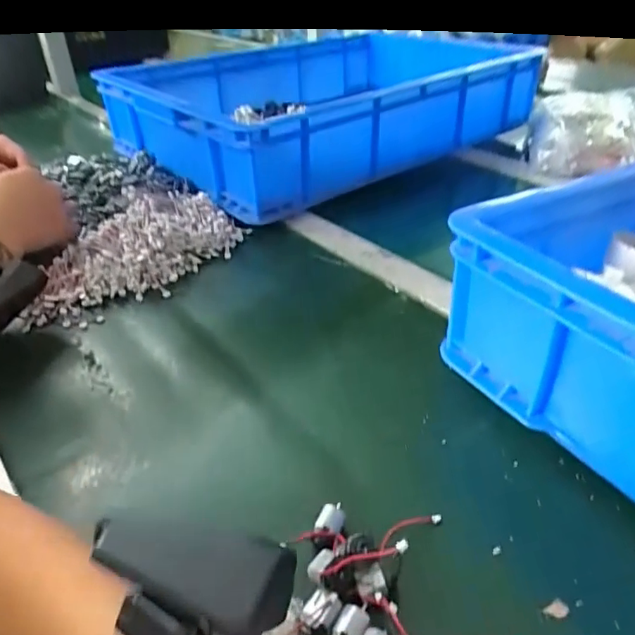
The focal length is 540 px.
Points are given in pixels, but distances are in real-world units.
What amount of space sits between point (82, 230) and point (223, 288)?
0.649ft

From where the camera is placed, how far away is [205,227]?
1.966 feet

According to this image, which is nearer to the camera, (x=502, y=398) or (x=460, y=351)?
(x=502, y=398)

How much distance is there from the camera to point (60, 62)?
4.042ft

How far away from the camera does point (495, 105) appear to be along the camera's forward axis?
0.801m

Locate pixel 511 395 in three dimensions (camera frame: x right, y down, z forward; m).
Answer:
(0.136, 0.055, 0.377)

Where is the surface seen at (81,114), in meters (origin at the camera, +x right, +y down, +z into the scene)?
(-0.454, -0.390, 1.037)

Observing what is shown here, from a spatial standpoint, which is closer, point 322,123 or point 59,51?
point 322,123

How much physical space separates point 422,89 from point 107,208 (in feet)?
1.396

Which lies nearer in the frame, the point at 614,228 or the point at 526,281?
the point at 526,281

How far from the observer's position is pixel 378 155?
669 mm

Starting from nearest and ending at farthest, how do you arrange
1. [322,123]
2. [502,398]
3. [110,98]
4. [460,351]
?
[502,398] → [460,351] → [322,123] → [110,98]

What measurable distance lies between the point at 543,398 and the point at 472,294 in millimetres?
84

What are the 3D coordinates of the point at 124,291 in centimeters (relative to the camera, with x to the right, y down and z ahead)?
(-19.8, -2.6, 55.2)

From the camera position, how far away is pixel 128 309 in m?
0.552

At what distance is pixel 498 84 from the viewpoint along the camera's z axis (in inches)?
30.62

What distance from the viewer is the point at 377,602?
11.39 inches

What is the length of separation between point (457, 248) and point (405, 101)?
0.380m

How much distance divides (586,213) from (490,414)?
17.0cm

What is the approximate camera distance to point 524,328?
34.6cm

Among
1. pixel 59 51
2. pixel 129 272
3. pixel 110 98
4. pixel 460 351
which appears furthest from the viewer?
pixel 59 51

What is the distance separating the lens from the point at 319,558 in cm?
30.8

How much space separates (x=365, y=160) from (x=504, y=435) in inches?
15.56
